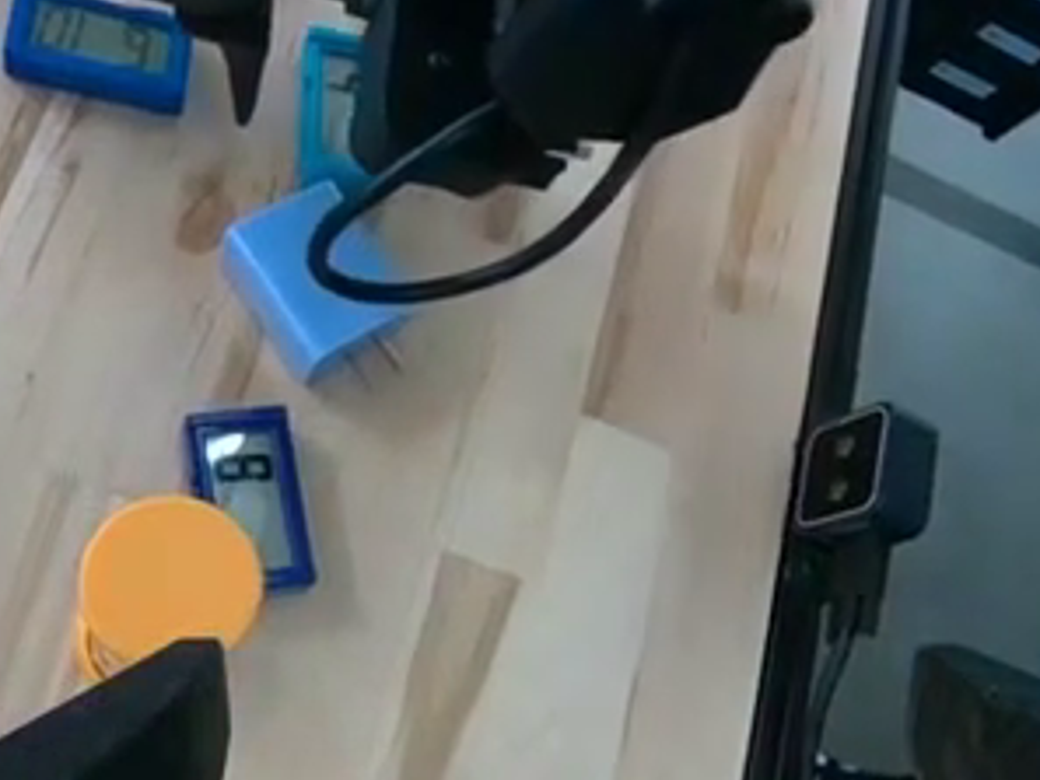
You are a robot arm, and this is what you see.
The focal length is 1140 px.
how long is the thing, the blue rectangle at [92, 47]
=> 0.062m
